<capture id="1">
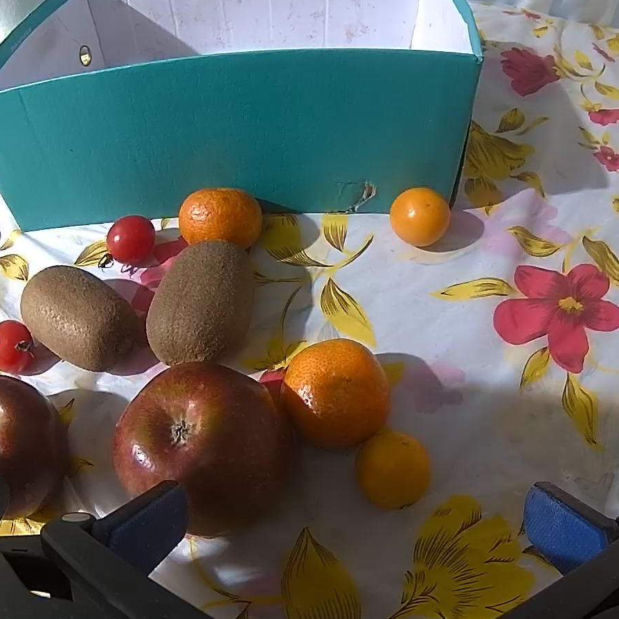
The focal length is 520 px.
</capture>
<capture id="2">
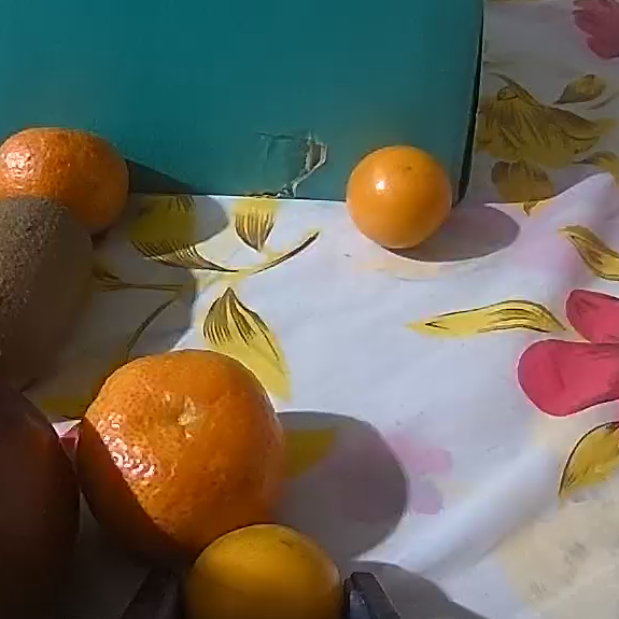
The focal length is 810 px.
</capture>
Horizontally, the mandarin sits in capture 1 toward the right.
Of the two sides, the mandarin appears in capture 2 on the left.
